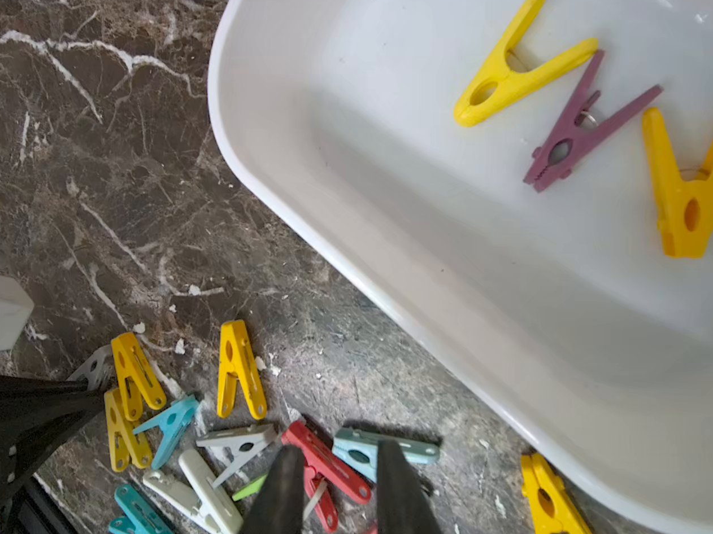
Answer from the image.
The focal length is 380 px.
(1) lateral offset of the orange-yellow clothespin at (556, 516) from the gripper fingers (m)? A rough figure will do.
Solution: right 0.09
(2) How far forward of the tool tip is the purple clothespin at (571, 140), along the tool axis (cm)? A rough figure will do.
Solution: 10
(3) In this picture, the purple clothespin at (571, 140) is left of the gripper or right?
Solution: right
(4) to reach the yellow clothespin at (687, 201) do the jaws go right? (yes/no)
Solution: yes
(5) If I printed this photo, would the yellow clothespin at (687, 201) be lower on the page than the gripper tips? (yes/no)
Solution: no
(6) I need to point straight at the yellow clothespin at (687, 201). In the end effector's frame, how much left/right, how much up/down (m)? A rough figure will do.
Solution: right 0.13, then up 0.04
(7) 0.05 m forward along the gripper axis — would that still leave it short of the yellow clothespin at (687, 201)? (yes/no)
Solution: yes
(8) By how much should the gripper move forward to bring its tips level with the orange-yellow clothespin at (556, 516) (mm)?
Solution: 37
